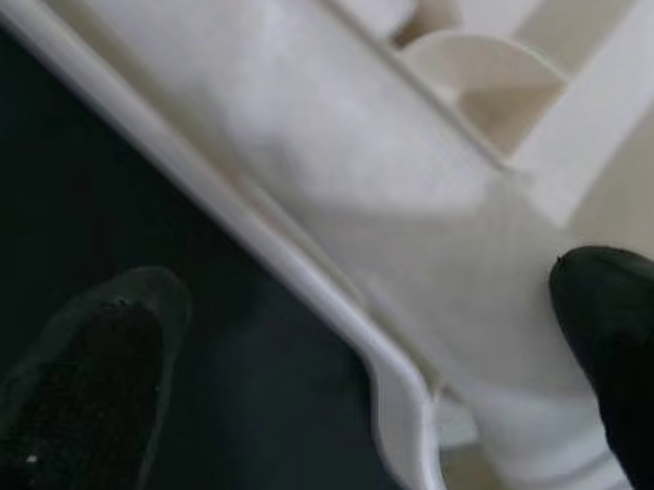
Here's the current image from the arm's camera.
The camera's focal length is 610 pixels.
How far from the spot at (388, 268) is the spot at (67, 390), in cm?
approximately 5.5 cm
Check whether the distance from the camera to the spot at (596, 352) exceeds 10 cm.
nope
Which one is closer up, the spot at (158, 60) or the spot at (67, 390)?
the spot at (67, 390)
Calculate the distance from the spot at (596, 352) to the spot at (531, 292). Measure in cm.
approximately 1.9 cm
